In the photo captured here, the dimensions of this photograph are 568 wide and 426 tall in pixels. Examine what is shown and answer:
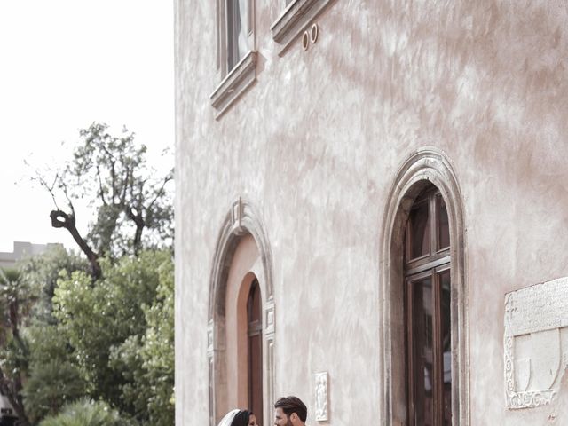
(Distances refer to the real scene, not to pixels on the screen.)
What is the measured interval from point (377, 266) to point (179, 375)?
315 inches

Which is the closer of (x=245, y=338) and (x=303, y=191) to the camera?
(x=303, y=191)

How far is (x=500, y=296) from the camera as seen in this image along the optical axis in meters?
7.76

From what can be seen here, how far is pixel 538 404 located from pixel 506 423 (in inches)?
16.3

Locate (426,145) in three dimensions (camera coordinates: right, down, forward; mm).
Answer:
(1071, -504, 9016)

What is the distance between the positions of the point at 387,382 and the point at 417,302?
0.69 metres

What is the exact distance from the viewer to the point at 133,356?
3841 cm

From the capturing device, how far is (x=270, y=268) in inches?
519

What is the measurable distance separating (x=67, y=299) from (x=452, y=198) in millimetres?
32956

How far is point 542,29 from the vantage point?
7.37 metres

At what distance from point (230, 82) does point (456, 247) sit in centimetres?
673

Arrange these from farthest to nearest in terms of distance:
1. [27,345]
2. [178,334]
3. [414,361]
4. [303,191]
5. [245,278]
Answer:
[27,345] > [178,334] > [245,278] > [303,191] > [414,361]

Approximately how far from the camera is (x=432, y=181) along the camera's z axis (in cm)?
890

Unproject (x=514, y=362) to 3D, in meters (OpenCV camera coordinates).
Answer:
(1.44, 0.94, 7.50)

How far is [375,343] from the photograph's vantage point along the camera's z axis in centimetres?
995

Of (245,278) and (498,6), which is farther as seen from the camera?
(245,278)

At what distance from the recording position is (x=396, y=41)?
9.66 meters

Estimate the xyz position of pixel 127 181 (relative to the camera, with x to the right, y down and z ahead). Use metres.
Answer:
(-6.24, -1.26, 47.78)

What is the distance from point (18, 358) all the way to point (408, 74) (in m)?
35.5

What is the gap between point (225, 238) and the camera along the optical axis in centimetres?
1509

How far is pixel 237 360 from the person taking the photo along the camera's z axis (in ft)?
49.0

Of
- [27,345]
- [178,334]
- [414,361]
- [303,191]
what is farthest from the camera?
[27,345]

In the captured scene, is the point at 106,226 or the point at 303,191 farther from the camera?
the point at 106,226
